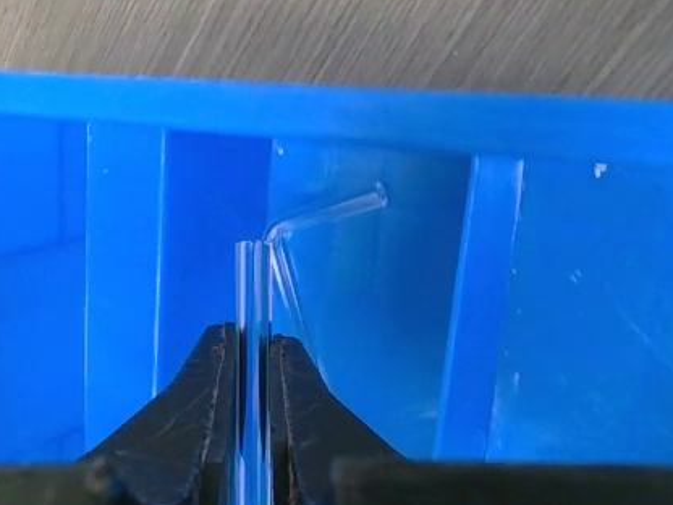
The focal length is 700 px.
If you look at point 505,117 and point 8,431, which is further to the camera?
point 8,431

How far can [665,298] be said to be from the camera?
0.640 feet

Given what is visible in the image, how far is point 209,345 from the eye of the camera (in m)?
0.132

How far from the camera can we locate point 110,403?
11.12 inches

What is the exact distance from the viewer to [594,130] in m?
0.120

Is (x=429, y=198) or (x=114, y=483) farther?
(x=429, y=198)

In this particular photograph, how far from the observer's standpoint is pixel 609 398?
0.203 m

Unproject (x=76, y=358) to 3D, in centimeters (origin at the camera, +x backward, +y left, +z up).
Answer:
(-28.0, 10.8, -4.4)

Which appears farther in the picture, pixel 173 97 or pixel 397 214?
pixel 397 214

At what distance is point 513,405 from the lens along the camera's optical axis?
0.213m

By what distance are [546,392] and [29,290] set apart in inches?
7.17

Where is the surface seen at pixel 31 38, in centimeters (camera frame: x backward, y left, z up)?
(-28.0, 12.6, 8.9)

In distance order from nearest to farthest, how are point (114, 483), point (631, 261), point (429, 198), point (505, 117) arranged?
point (114, 483)
point (505, 117)
point (631, 261)
point (429, 198)

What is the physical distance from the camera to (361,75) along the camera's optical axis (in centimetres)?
22.7

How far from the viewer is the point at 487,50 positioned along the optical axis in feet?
0.691

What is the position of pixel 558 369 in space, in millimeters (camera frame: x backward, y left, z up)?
(-207, -63, -34)

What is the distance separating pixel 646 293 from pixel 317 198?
0.327 feet

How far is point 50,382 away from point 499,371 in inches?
6.75

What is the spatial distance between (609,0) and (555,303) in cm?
8.3

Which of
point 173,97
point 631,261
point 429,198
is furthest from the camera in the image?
point 429,198

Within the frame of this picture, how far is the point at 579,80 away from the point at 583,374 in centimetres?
8.3

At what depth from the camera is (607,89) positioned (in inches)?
7.86

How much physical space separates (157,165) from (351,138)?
0.461 ft
